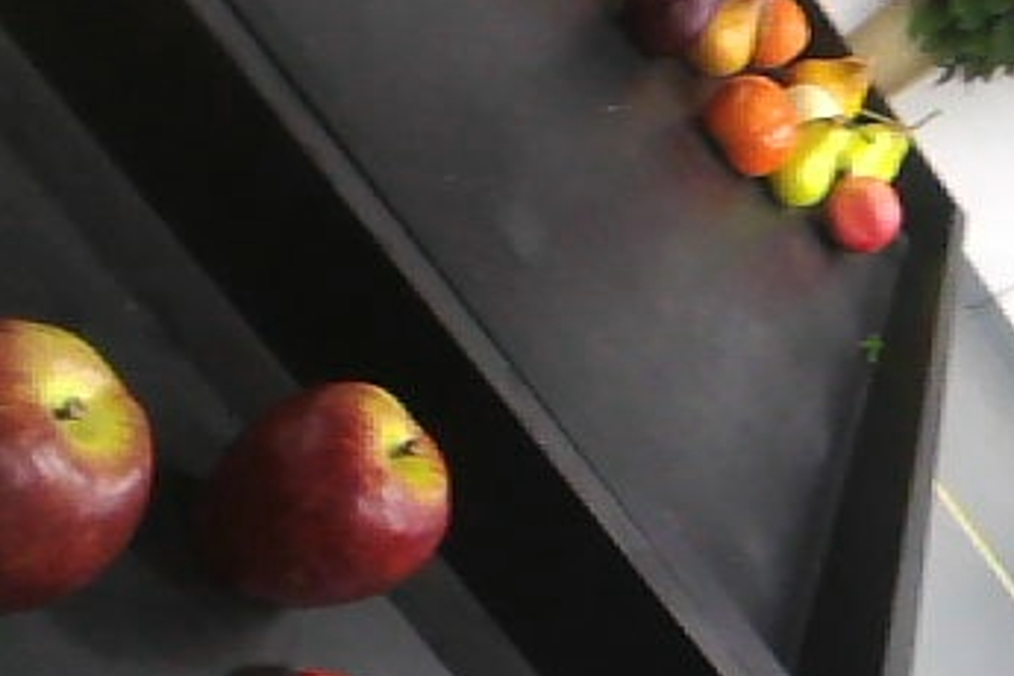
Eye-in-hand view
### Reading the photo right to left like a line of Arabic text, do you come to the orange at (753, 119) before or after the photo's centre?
before

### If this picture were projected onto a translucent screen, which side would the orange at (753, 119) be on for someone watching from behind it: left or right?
left

